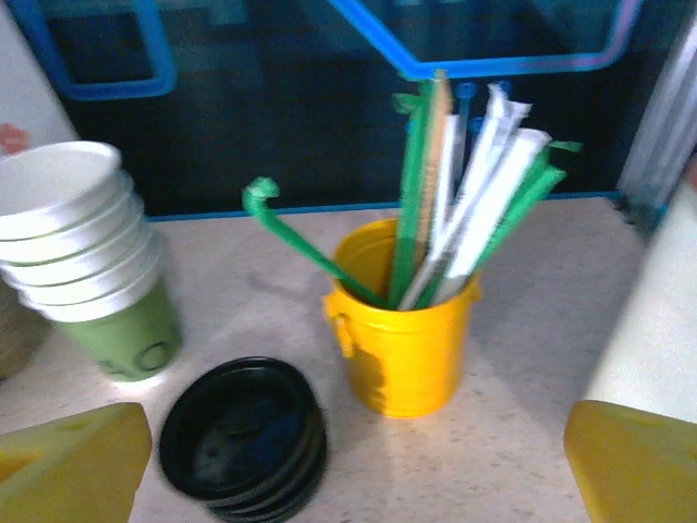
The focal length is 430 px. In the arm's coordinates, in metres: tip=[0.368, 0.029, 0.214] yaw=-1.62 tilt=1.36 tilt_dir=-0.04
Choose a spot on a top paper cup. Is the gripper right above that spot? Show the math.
Top paper cup: pixel (57, 184)
Going straight down, the gripper lands: below the picture
Offset right in the picture: about -0.198 m
Offset up in the picture: about 0.201 m
Picture right, in the arm's axes = (cos(yaw), sin(yaw)) = (cos(-1.62), sin(-1.62)) = (-0.049, -0.999)
Picture up, in the arm's axes = (-sin(yaw), cos(yaw)) = (0.999, -0.049)
Move = offset right * picture right + offset up * picture up = -0.198 * (-0.049, -0.999) + 0.201 * (0.999, -0.049) = (0.211, 0.188) m
Goal = tip + move = (0.368, 0.029) + (0.211, 0.188) = (0.579, 0.217) m
Length of the move = sqrt(0.211^2 + 0.188^2) = 0.283 m
Lined up (within 0.02 m)? 0.283 >= 0.02, so no
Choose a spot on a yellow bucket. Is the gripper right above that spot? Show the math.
Yellow bucket: pixel (405, 356)
Going straight down, the gripper lands: below the picture
Offset right in the picture: about 0.025 m
Offset up in the picture: about 0.119 m
Picture right, in the arm's axes = (cos(yaw), sin(yaw)) = (cos(-1.62), sin(-1.62)) = (-0.049, -0.999)
Picture up, in the arm's axes = (-sin(yaw), cos(yaw)) = (0.999, -0.049)
Move = offset right * picture right + offset up * picture up = 0.025 * (-0.049, -0.999) + 0.119 * (0.999, -0.049) = (0.118, -0.031) m
Goal = tip + move = (0.368, 0.029) + (0.118, -0.031) = (0.486, -0.002) m
Length of the move = sqrt(0.118^2 + (-0.031)^2) = 0.122 m
Lined up (within 0.02 m)? 0.122 >= 0.02, so no
